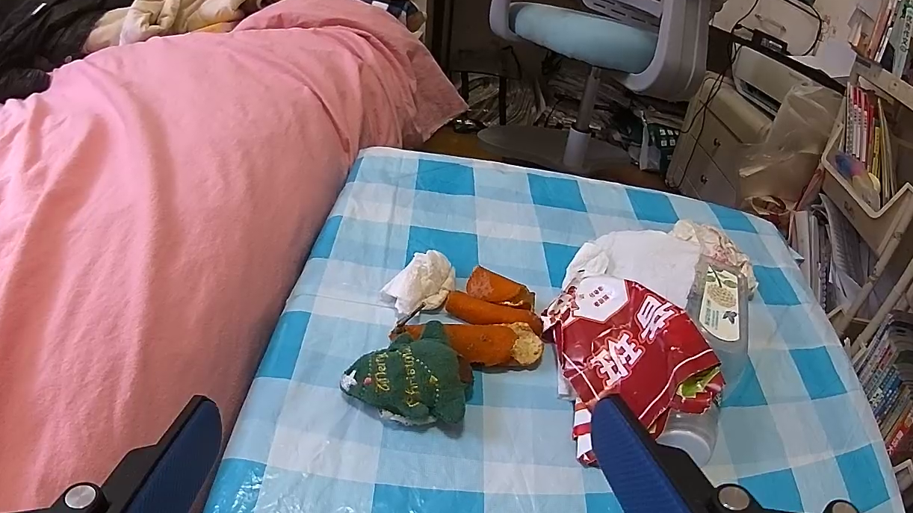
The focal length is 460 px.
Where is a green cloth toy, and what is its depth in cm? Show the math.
Location: (410, 375)
Opposite edges: (389, 347), (429, 422)
Span in pixels = √((429 − 389)² + (422 − 347)²) = 85 px
Physical span ≈ 4.7 cm
Distance from the camera = focal length × physical span ÷ span in pixels = 460 × 4.7 ÷ 85 = 25.4 cm
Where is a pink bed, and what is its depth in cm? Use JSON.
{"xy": [56, 233], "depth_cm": 26.1}
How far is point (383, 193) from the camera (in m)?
0.408
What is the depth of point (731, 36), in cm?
95.2
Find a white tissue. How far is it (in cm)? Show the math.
Location: (422, 278)
Opposite edges: (404, 268), (442, 304)
Span in pixels = √((442 − 404)² + (304 − 268)²) = 52 px
Physical span ≈ 3.5 cm
Distance from the camera = focal length × physical span ÷ span in pixels = 460 × 3.5 ÷ 52 = 31.0 cm
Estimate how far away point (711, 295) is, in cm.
25.6
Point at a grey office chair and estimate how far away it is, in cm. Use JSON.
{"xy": [622, 9], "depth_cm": 62.0}
